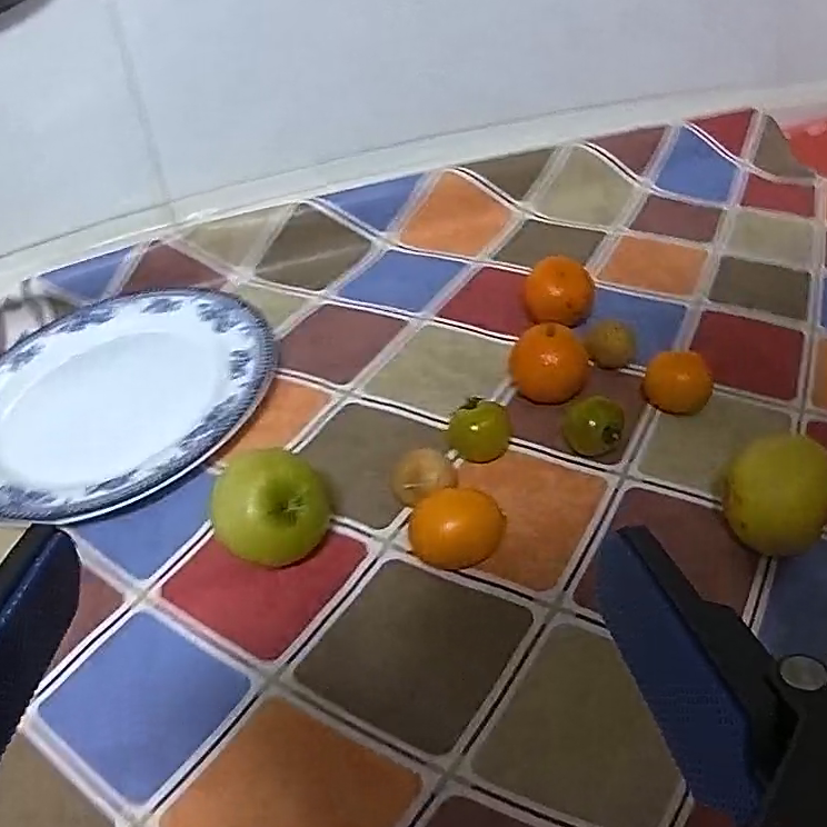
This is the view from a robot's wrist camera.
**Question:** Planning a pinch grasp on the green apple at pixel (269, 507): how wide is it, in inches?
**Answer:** 2 inches.

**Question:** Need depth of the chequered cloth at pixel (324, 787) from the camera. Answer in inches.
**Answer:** 8 inches.

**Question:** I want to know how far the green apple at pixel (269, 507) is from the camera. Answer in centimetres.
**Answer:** 26 centimetres.

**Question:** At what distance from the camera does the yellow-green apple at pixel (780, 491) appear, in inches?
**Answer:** 8 inches.

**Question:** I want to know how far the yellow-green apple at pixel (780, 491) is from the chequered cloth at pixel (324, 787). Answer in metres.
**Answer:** 0.20 metres.

